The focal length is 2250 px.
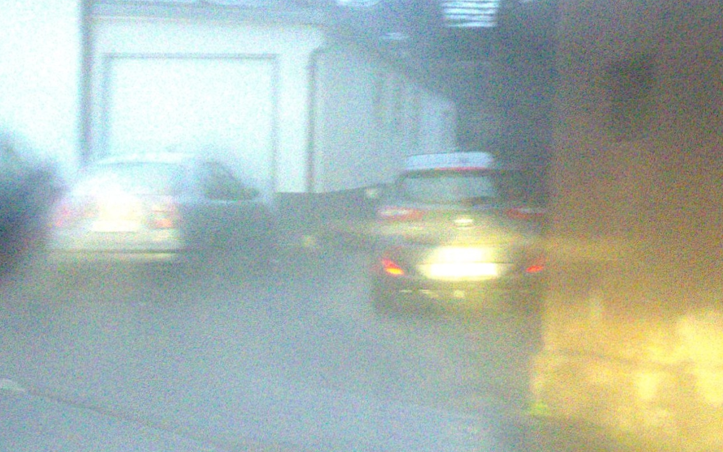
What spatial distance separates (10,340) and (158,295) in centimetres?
412

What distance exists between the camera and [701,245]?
11.1 meters

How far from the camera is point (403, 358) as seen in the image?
17.0 metres

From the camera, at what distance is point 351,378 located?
15.8 m

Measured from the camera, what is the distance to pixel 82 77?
94.6ft

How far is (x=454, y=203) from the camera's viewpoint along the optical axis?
2082 cm

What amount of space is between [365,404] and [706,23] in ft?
14.0

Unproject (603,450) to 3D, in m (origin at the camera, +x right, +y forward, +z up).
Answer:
(1.30, 12.09, -1.19)

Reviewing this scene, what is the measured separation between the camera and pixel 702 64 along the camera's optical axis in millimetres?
11084

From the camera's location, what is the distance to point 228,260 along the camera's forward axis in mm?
22678

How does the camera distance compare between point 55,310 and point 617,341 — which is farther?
point 55,310

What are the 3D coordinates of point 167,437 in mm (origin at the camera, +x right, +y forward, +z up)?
(-1113, 12909, -1205)

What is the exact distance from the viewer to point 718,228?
10762 millimetres

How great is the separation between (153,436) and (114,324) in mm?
7845

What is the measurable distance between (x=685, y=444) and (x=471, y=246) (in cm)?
963

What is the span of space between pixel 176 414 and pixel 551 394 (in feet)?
7.89

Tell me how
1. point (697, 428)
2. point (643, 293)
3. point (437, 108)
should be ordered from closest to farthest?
point (697, 428) < point (643, 293) < point (437, 108)

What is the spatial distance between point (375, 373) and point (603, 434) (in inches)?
157

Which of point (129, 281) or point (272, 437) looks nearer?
point (272, 437)

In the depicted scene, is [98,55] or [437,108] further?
[437,108]

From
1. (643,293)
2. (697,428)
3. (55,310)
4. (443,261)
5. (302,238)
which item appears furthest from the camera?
(302,238)

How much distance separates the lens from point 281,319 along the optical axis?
20.8 m

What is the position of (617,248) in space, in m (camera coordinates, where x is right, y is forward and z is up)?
(1.40, 12.38, -0.12)
